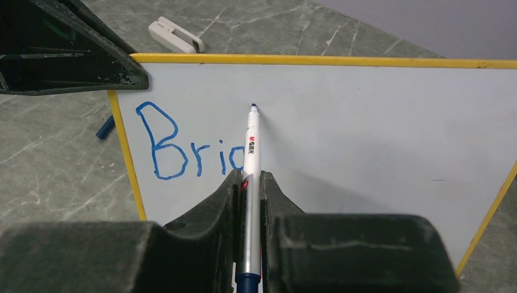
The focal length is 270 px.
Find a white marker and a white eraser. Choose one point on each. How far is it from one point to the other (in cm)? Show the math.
White marker: pixel (251, 143), depth ≈ 16.3 cm
White eraser: pixel (176, 34), depth ≈ 47.9 cm
Gap in the image plane ≈ 25.1 cm
Depth gap = 47.9 - 16.3 = 31.6 cm
Straight-line distance = √(gap in the image plane² + depth gap²) = √(25.1² + 31.6²) = 40.4 cm
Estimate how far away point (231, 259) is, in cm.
9.8
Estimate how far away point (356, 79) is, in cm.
19.6
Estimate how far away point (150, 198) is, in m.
0.242
